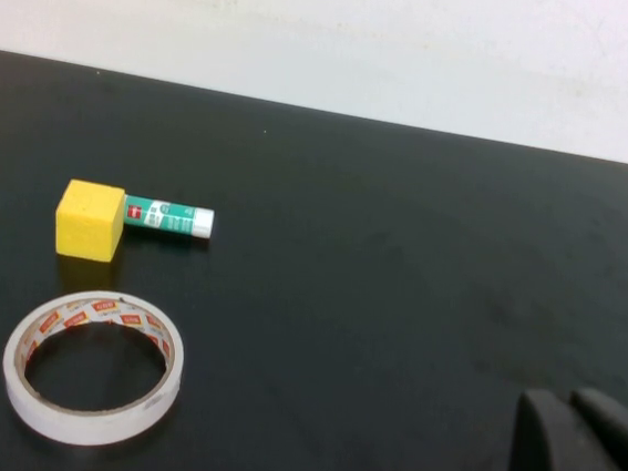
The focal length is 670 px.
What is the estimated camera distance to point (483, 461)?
396mm

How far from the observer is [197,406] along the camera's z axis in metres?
0.382

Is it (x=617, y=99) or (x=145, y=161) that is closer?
(x=145, y=161)

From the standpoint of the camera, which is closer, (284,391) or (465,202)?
(284,391)

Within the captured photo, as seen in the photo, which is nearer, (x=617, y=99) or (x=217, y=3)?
(x=217, y=3)

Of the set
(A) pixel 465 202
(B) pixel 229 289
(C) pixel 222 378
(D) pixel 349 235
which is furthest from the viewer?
(A) pixel 465 202

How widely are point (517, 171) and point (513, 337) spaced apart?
9.72 inches

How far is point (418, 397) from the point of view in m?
0.423

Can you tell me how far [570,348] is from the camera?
0.492 metres

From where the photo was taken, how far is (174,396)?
372 millimetres

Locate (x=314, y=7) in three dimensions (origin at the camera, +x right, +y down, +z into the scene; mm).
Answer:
(0, -215, 640)

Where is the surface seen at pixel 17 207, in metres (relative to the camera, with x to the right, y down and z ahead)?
(-0.213, -0.020, 0.476)

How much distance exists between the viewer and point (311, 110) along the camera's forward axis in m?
0.680

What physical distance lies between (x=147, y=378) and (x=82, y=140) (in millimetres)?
255

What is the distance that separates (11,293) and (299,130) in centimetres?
32.3

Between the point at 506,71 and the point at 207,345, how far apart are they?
441 millimetres

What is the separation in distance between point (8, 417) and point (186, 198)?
0.225 meters

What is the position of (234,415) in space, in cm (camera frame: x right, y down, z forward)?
(-4.6, 10.4, 38.2)

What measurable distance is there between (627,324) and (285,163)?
1.008 feet

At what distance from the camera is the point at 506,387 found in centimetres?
44.7

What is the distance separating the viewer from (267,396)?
1.303ft

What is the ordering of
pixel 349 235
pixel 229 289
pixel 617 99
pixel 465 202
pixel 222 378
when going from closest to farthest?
pixel 222 378 < pixel 229 289 < pixel 349 235 < pixel 465 202 < pixel 617 99

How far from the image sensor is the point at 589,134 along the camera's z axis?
0.734 meters
